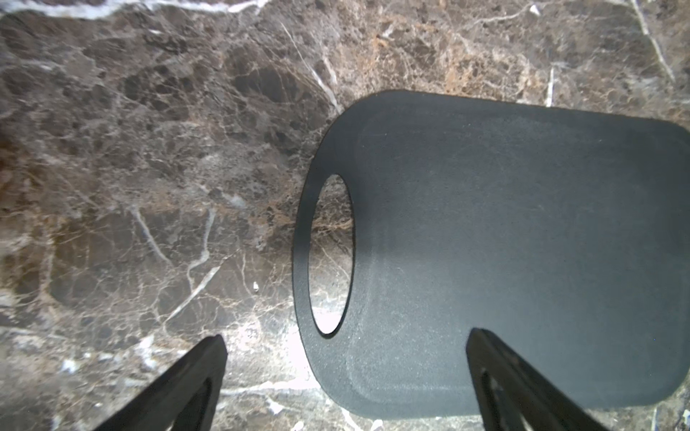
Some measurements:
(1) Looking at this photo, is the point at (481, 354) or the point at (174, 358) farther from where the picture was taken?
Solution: The point at (174, 358).
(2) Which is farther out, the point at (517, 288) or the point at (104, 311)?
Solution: The point at (517, 288).
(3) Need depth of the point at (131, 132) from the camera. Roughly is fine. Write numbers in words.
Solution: Fifteen centimetres.
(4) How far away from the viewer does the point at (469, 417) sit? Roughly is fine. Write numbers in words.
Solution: Eighteen centimetres.
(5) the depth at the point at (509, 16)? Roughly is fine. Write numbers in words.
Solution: Seventeen centimetres.
